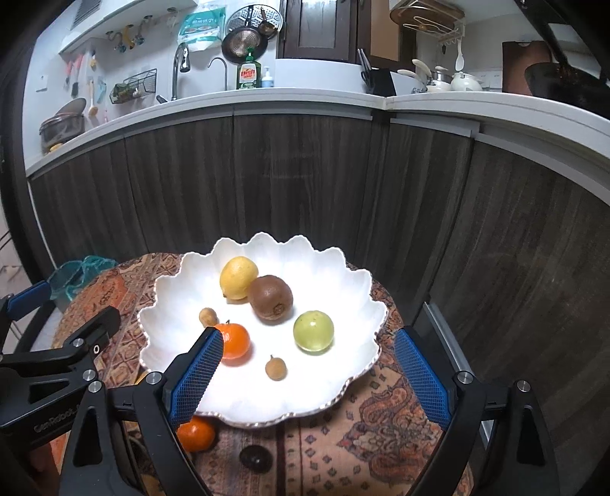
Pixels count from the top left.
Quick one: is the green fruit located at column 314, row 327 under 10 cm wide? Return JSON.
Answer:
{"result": true}
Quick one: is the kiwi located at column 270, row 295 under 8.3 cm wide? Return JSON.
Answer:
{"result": true}
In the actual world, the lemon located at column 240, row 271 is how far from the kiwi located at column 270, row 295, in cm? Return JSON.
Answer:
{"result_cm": 6.0}
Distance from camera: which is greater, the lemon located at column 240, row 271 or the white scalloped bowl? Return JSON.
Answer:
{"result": "lemon"}
